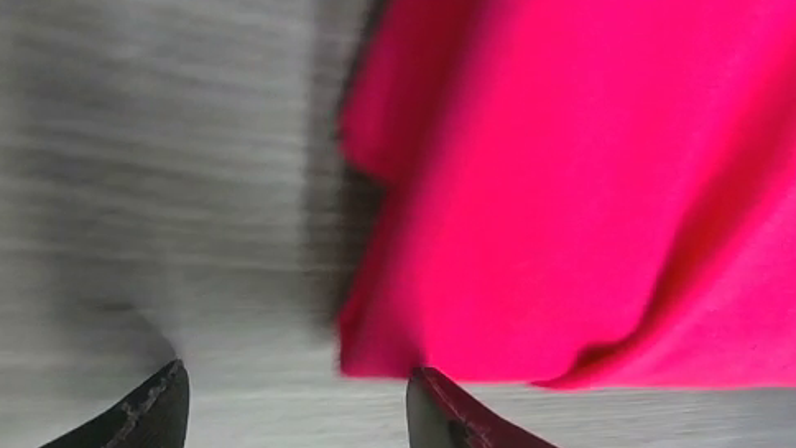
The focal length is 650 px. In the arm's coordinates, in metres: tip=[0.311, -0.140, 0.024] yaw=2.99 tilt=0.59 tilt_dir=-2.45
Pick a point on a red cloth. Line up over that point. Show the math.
Red cloth: pixel (594, 109)
Where the gripper would land: (279, 349)
Offset right in the picture ≈ 0.057 m
Offset up in the picture ≈ 0.060 m
Picture right, in the arm's axes = (cos(yaw), sin(yaw)) = (cos(2.99), sin(2.99)) = (-0.989, 0.151)
Picture up, in the arm's axes = (-sin(yaw), cos(yaw)) = (-0.151, -0.989)
Move = offset right × picture right + offset up × picture up = 0.057 × (-0.989, 0.151) + 0.060 × (-0.151, -0.989) = (-0.065, -0.051) m
New position = tip + move = (0.311, -0.140) + (-0.065, -0.051) = (0.246, -0.191) m
Length of the move = √((-0.065)² + (-0.051)²) = 0.083 m
Lined up to begin with (within 0.02 m)? 0.083 ≥ 0.02, so no
